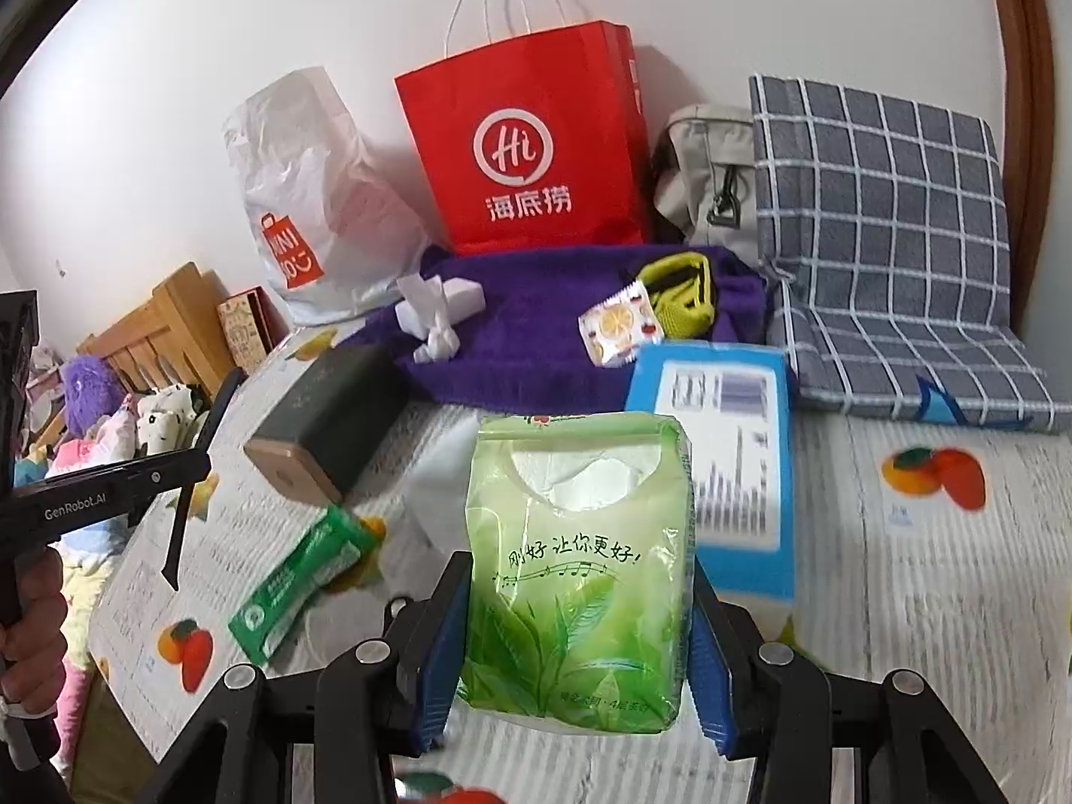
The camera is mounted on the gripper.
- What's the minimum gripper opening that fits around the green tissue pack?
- 4.9 cm or so.
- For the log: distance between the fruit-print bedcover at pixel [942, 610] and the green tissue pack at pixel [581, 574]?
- Around 21.9 cm.
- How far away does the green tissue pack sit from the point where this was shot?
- It's roughly 9.6 cm from the lens.
